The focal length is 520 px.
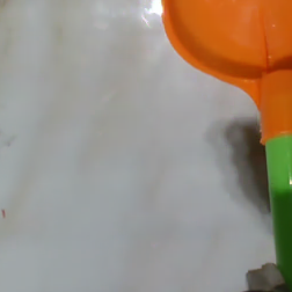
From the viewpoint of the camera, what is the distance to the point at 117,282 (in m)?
0.315

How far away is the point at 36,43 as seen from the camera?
28.4 centimetres

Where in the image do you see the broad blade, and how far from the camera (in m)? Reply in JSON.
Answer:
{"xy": [281, 10], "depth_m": 0.193}

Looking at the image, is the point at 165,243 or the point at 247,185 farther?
the point at 165,243

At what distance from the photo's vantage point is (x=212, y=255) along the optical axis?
0.296 meters

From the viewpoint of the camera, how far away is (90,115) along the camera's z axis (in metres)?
0.289

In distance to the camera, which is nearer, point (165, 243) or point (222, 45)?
point (222, 45)

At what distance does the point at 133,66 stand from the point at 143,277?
124mm

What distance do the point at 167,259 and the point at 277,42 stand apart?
0.155m

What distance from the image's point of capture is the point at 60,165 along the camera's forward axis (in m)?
0.301

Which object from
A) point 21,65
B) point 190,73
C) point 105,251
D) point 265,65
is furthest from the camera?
point 105,251

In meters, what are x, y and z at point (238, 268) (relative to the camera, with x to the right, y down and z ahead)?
(0.052, 0.070, 0.294)

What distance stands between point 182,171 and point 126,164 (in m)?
0.031

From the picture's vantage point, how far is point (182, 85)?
27.2 centimetres

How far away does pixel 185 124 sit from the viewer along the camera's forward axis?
0.278m

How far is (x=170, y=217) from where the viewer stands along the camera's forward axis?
29.5cm

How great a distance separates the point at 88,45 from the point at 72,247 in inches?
4.65

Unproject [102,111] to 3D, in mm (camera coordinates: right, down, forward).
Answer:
(-23, -18, 286)
